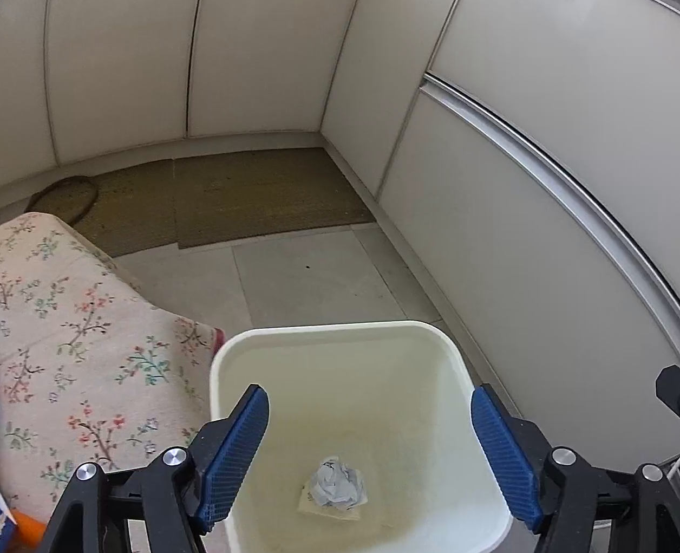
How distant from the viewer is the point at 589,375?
0.336 metres

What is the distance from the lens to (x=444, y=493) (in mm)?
286

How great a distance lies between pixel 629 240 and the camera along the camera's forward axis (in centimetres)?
27.2

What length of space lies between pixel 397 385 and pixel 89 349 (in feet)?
1.044

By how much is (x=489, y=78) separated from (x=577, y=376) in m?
0.458

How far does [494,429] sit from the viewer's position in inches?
3.25

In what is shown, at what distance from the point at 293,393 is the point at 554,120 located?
46.3cm

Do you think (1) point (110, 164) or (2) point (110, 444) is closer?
(2) point (110, 444)

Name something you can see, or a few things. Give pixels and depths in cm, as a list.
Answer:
- brown mat (257, 200): 81.5 cm

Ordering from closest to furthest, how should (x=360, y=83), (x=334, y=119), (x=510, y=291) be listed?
1. (x=510, y=291)
2. (x=360, y=83)
3. (x=334, y=119)

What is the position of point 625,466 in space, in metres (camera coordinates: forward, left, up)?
(0.268, -0.383, -0.250)

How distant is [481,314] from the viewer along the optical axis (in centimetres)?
51.7

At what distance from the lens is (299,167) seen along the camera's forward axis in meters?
0.956

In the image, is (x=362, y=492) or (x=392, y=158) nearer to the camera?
(x=362, y=492)

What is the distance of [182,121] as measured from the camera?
769 millimetres

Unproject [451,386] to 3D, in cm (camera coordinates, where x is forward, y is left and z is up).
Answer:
(29.3, -10.5, -10.5)

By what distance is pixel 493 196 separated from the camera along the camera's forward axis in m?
0.458

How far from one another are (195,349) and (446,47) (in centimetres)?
60.3
